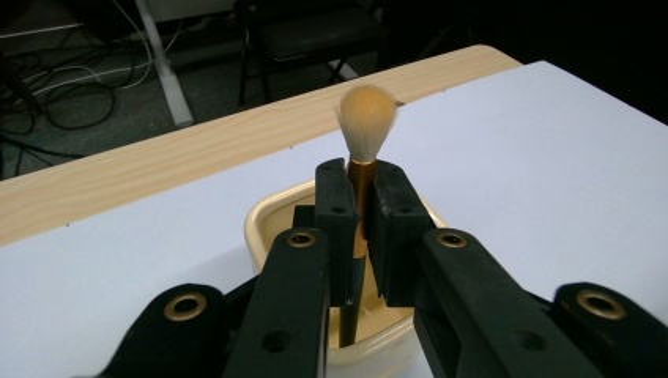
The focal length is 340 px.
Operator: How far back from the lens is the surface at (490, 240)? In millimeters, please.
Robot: 279 millimeters or so.
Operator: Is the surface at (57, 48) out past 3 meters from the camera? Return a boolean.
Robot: False
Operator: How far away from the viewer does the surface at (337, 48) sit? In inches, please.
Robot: Around 39.0 inches.
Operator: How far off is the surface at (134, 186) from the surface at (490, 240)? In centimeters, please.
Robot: I'd say 32.5 centimeters.
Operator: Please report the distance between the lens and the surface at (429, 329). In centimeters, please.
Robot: About 7.5 centimeters from the camera.
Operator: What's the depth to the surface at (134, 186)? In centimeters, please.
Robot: It's 32.5 centimeters away.
